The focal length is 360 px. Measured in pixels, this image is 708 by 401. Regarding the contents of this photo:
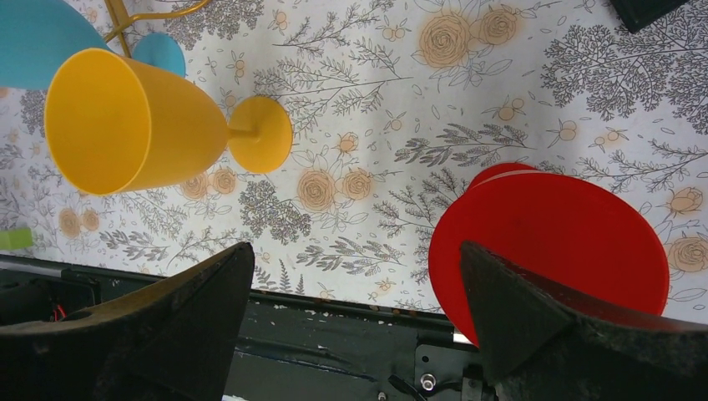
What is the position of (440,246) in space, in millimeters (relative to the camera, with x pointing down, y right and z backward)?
(18, 37, -160)

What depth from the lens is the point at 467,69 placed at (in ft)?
0.952

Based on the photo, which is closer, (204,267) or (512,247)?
(204,267)

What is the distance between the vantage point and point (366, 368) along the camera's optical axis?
0.354m

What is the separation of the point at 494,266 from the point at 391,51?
0.246 m

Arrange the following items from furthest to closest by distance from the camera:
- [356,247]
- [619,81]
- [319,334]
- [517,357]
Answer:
[319,334] > [356,247] > [619,81] > [517,357]

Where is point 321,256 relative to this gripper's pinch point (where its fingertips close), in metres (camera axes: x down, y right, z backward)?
(0.032, -0.034, -0.206)

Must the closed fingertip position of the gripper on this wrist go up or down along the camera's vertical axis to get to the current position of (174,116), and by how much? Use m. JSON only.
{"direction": "up", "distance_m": 0.069}

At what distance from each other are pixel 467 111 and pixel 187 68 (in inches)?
11.30

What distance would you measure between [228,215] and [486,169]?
262 mm

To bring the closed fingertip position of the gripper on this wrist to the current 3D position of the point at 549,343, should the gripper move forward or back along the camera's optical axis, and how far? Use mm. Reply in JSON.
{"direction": "back", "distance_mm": 69}

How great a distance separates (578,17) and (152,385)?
328 mm

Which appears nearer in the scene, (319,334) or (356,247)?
(356,247)

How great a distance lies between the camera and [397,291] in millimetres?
336

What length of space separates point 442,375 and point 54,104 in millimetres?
354

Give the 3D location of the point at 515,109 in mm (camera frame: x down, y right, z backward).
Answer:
(-75, 125, -283)

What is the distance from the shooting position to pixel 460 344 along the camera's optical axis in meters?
0.320

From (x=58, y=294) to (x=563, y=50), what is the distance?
64.3 cm

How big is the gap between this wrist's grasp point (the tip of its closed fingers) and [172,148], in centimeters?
13.3

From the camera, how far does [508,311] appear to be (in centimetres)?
10.2

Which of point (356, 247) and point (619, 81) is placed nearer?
point (619, 81)

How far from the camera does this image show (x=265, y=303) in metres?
0.384

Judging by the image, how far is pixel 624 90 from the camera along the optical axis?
0.850 feet

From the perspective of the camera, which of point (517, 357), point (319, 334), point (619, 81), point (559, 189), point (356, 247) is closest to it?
point (517, 357)

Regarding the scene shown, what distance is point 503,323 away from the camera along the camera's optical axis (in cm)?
10.6

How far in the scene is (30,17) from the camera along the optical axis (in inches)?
9.61

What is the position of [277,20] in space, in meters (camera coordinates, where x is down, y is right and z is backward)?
(-0.172, -0.075, -0.336)
